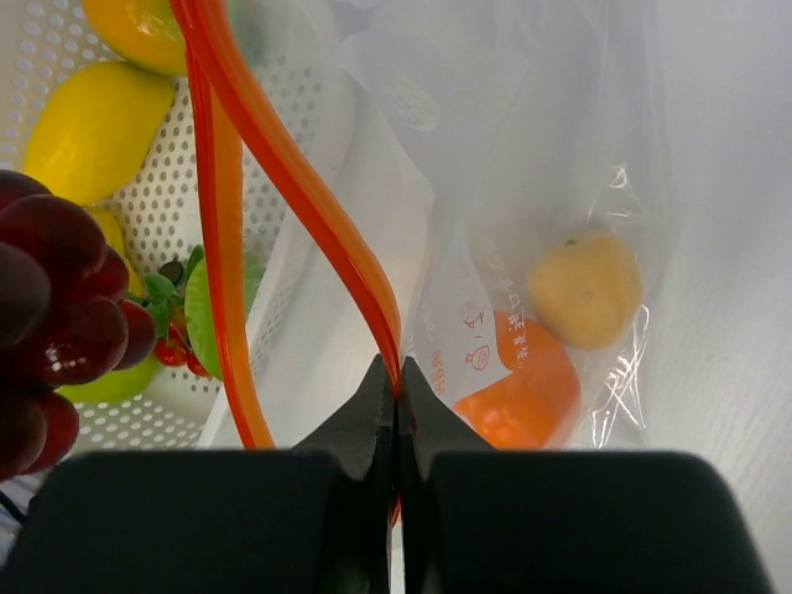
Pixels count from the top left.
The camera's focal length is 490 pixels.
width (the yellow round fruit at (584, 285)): 2.6 inches
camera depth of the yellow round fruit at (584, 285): 11.4 inches
